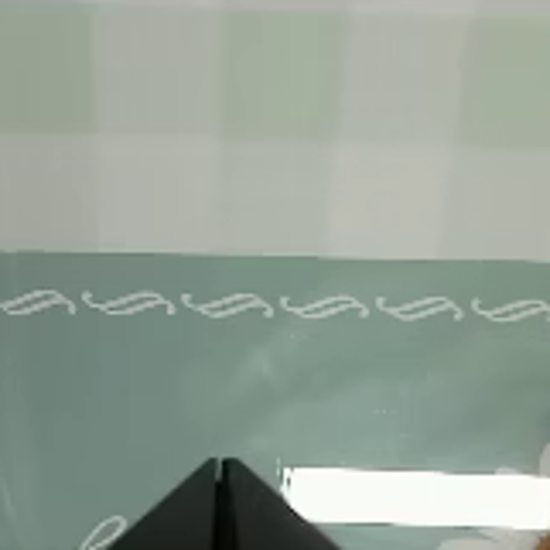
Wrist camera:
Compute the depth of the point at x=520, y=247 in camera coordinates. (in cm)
approximately 31.2 cm
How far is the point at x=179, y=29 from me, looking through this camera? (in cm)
approximately 26.8 cm
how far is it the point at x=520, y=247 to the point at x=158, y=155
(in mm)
approximately 143 mm
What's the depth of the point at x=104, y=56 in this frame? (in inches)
approximately 10.5 in
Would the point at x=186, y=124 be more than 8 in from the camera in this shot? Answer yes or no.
yes
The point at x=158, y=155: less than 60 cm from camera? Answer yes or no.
yes
